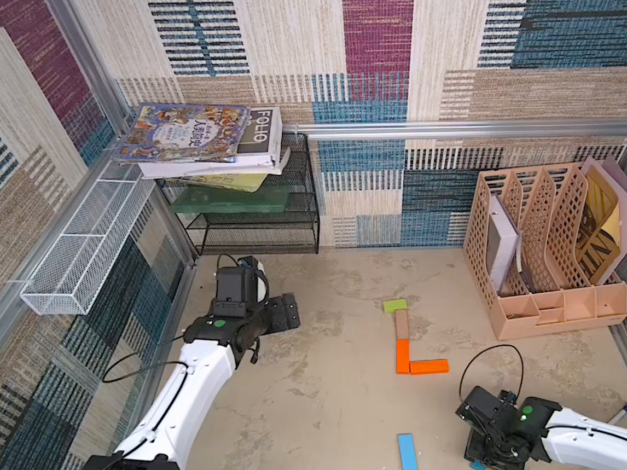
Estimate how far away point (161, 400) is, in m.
0.48
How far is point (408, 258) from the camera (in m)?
1.21
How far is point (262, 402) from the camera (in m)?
0.94
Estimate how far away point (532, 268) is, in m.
1.14
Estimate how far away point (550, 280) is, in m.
1.06
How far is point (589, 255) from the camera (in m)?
1.04
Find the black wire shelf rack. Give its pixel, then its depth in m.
(214, 234), 1.210 m
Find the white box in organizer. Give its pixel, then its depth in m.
(501, 236), 0.959 m
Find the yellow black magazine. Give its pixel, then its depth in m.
(598, 241), 0.996 m
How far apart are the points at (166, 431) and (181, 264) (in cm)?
89.6
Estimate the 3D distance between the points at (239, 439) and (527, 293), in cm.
74.2
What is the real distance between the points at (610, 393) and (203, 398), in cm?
86.6
